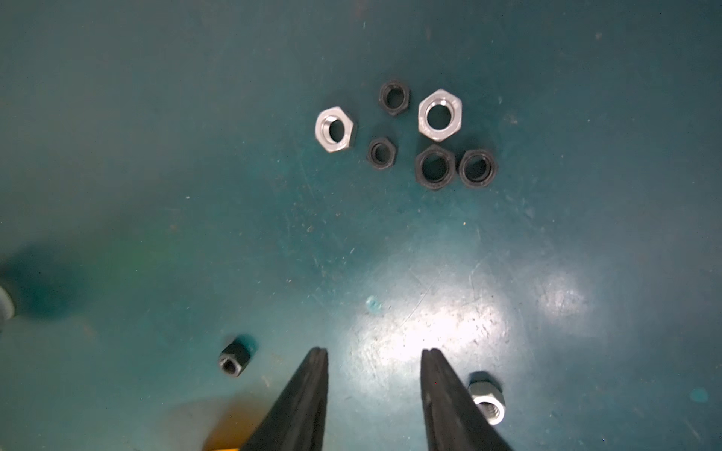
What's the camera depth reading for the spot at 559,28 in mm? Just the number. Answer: 133
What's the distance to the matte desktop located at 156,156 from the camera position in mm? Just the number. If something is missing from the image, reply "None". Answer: 215
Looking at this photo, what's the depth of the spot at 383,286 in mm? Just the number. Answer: 190
